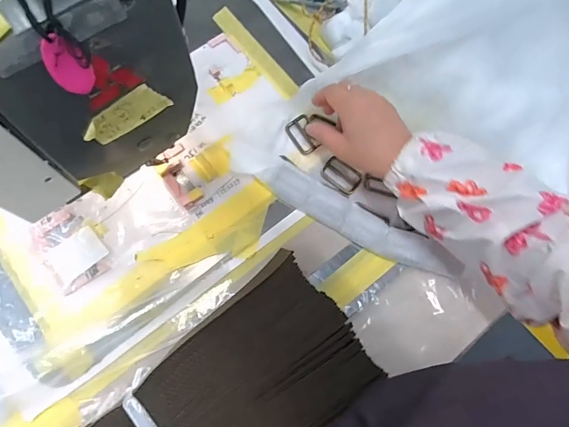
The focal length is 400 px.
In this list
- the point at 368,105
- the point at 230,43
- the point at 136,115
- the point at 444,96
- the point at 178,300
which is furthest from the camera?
the point at 230,43

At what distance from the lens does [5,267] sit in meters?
0.39

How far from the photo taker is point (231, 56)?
1.582 ft

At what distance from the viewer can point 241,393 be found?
0.35m

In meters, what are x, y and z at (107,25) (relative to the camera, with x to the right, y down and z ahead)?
(-0.091, -0.097, 0.202)

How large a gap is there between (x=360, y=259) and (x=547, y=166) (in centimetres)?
21.9

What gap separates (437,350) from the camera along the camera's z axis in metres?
0.39

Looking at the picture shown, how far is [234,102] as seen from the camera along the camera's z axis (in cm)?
46.2

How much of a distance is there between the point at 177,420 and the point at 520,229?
0.31m

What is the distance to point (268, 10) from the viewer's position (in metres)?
0.51

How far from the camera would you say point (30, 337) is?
36.7cm

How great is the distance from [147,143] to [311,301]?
19.8 cm

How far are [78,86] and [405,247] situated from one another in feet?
1.05

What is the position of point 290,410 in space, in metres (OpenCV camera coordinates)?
(0.005, 0.171, 0.343)

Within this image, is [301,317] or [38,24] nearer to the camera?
[38,24]

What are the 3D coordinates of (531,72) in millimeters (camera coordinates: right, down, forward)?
(252, -144, 409)

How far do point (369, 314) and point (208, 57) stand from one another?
0.35 meters

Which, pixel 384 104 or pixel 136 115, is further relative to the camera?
pixel 384 104

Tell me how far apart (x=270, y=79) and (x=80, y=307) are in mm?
322

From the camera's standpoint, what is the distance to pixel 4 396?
0.35 m

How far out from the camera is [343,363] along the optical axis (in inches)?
13.94

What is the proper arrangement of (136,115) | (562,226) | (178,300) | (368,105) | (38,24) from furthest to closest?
(178,300), (368,105), (562,226), (136,115), (38,24)

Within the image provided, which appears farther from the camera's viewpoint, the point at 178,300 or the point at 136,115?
the point at 178,300
